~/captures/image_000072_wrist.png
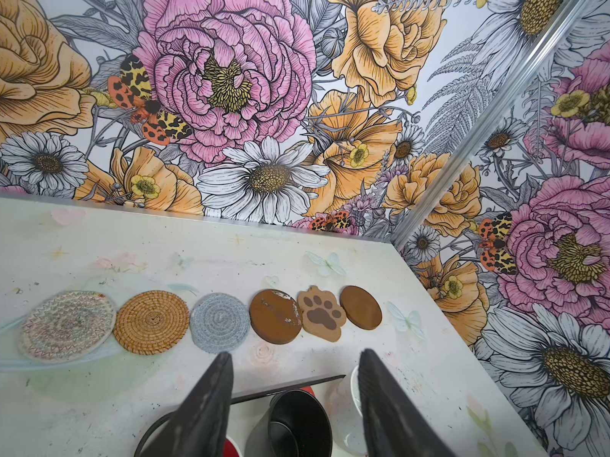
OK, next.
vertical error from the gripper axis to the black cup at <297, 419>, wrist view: 29.5 cm down
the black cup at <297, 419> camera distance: 34.9 cm
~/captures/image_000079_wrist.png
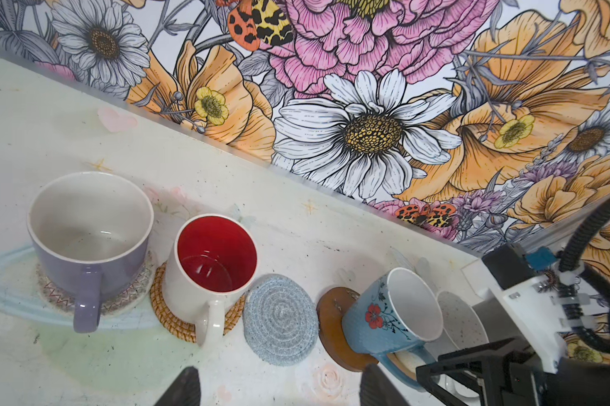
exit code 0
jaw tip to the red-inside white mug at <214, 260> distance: 26.1 cm
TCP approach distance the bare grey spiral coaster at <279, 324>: 19.9 cm
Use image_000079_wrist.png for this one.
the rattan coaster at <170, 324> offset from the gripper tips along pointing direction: 15.7 cm
